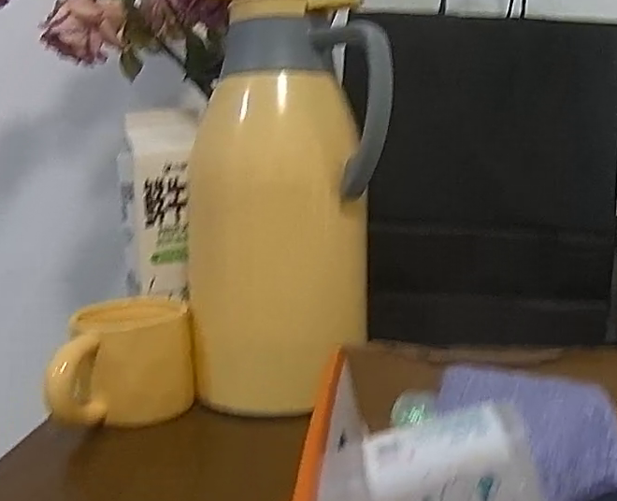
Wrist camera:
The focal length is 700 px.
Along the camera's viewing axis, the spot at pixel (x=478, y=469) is 25 centimeters out.
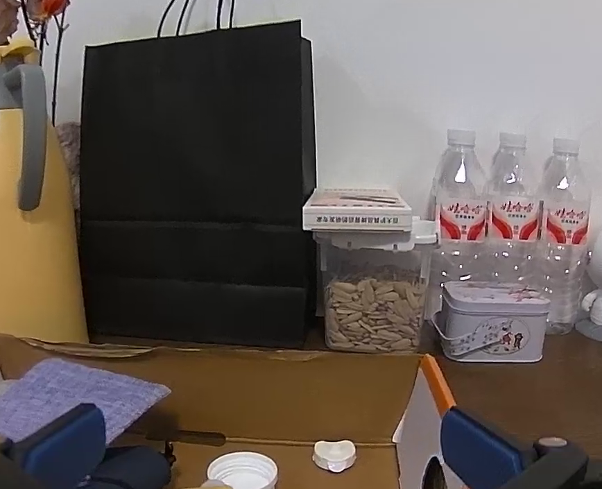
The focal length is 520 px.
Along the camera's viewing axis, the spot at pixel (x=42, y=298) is 43 centimeters out.
